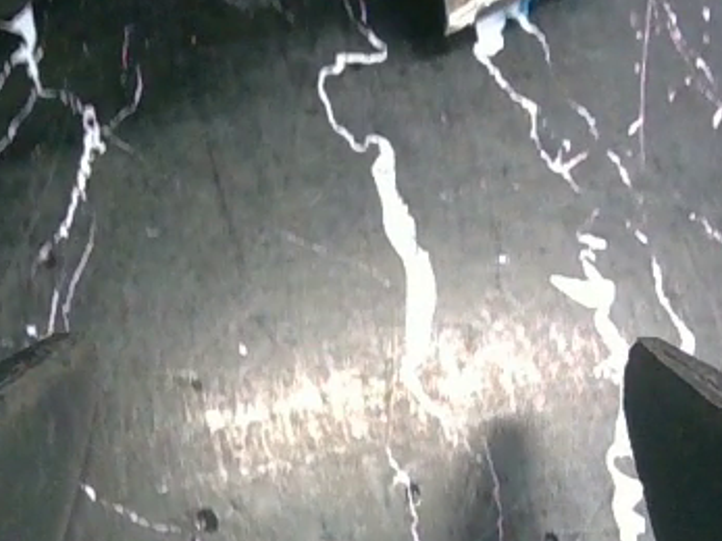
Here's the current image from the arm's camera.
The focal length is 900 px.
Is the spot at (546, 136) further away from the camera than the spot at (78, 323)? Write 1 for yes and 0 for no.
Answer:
1
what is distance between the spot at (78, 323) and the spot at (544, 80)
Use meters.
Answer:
0.112
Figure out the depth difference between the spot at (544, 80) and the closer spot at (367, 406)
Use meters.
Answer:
0.029
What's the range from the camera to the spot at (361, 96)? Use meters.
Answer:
0.191
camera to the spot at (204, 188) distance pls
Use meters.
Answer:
0.178
